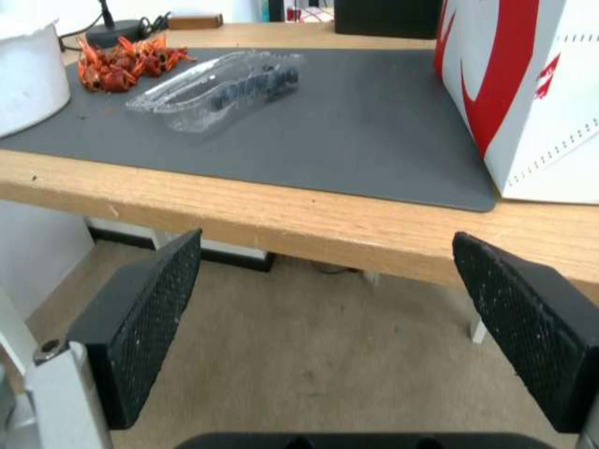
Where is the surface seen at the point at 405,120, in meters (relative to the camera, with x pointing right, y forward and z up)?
(0.128, 0.371, 0.099)

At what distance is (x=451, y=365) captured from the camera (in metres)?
0.990

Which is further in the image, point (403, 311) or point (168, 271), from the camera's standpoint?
point (403, 311)

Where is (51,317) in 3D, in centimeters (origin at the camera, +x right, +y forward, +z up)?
(-102.5, 122.6, -27.6)

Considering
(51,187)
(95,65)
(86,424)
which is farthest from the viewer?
(95,65)

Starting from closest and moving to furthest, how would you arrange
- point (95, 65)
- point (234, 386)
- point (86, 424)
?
point (86, 424) < point (95, 65) < point (234, 386)

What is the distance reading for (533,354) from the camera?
0.079 meters

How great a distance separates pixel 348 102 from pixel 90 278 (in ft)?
4.636

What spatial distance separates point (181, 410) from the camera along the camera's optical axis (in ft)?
3.087

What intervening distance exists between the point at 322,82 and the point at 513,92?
29.4cm

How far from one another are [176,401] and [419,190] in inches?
37.76

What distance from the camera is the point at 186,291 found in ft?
0.341

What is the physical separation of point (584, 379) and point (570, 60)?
0.209m

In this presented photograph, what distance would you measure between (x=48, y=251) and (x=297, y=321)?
1113 mm

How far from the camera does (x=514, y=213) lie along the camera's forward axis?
9.77 inches

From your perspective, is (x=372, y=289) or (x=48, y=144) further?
(x=372, y=289)

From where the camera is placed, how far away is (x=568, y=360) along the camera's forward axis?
0.225ft

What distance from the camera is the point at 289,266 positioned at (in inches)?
51.53

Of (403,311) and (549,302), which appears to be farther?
(403,311)

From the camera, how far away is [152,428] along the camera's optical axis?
913 millimetres

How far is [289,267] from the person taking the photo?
4.274 ft

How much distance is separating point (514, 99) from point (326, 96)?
24.8cm

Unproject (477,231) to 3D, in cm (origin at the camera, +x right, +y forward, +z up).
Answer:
(13.9, 23.8, -0.2)
